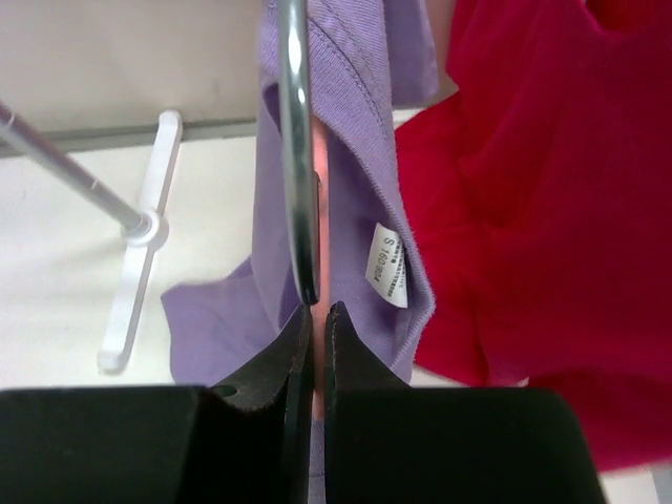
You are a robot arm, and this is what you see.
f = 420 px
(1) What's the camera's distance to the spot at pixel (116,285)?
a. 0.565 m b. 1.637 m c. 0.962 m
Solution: a.
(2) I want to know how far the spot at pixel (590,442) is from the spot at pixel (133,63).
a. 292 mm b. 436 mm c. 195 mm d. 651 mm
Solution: d.
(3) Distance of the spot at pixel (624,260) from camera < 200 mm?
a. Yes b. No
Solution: b.
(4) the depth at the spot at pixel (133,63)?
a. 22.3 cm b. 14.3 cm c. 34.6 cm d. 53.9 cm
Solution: d.
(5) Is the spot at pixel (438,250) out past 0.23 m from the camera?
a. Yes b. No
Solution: a.
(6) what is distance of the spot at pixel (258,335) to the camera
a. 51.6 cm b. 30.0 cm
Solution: a.
